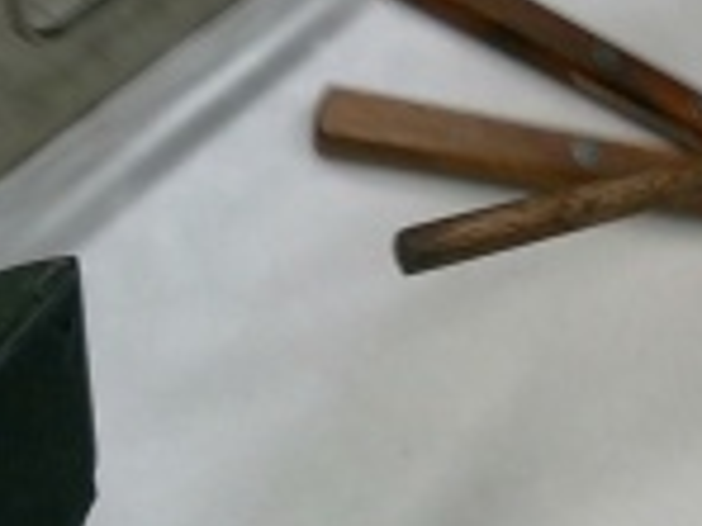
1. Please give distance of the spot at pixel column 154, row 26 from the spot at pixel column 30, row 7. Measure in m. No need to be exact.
Estimated: 0.04 metres.
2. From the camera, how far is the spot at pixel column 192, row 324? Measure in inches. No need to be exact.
8 inches or so.
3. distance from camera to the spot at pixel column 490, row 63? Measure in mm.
Its depth is about 259 millimetres.
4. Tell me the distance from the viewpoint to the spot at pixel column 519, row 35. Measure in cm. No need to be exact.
That's 25 centimetres.
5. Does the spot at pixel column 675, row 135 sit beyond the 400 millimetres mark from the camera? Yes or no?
no
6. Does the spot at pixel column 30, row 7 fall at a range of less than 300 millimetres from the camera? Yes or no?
yes
